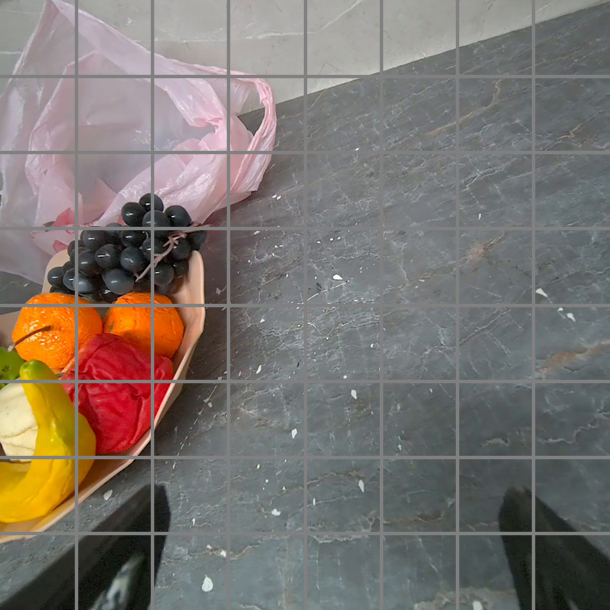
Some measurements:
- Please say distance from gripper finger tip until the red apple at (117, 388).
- 18.7 cm
